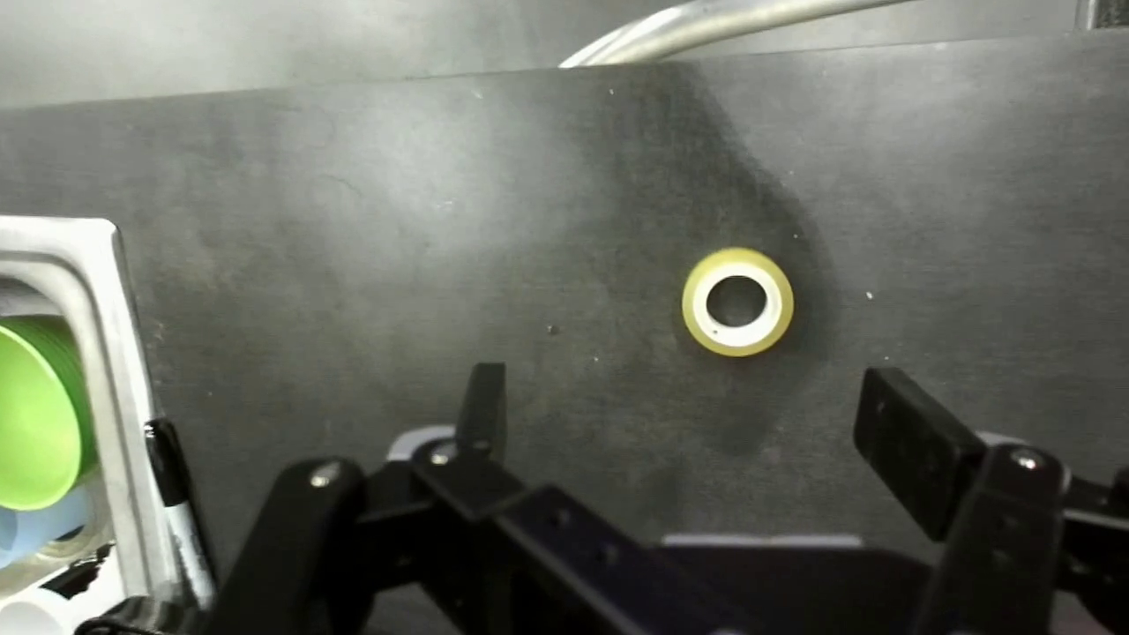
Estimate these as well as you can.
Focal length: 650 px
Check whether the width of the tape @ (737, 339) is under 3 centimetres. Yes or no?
no
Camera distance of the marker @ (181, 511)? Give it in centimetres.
36
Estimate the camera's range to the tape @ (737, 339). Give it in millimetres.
282
